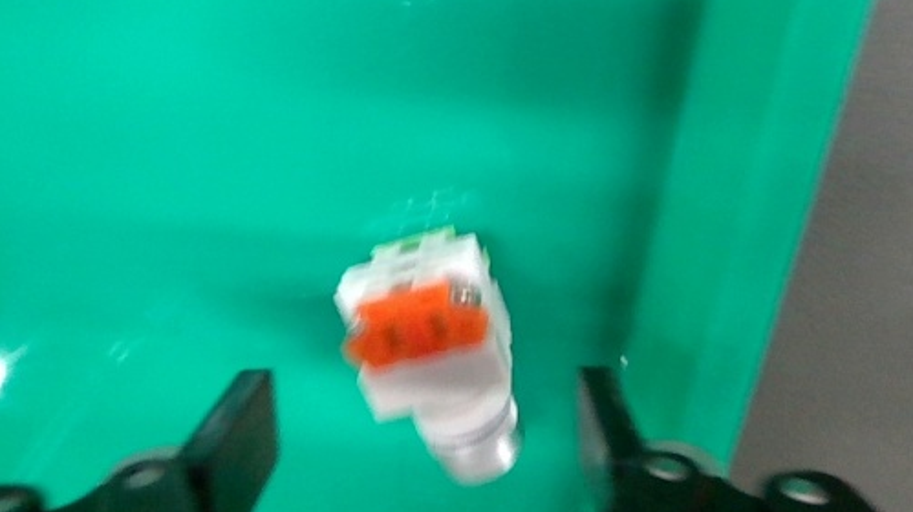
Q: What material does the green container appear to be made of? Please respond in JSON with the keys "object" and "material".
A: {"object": "green container", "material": "plastic"}
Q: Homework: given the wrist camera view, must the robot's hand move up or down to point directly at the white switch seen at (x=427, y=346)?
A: up
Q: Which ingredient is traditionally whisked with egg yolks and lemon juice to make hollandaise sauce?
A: Melted butter
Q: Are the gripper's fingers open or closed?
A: Open
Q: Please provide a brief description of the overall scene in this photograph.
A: A small white component with an orange section and a clear, rounded tip lies in a green container. Two dark gripper fingers are visible at the lower edge of the view, one on either side of the component. A grey surface can be seen beyond the container on the right.
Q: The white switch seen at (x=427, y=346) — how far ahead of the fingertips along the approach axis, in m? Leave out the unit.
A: 0.010
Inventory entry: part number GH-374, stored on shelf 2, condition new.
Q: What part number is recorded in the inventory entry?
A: The recorded part number is GH-374.
